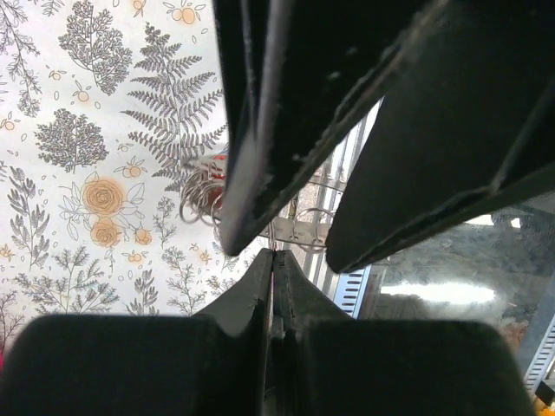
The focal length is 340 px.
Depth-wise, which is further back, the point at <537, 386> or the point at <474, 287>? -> the point at <537, 386>
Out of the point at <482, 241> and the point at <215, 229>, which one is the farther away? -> the point at <482, 241>
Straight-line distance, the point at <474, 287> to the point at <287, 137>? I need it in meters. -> roughly 0.520 m
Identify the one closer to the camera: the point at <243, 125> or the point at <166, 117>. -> the point at <243, 125>
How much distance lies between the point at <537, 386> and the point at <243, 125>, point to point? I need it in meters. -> roughly 0.747 m
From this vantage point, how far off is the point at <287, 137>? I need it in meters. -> roughly 0.049 m
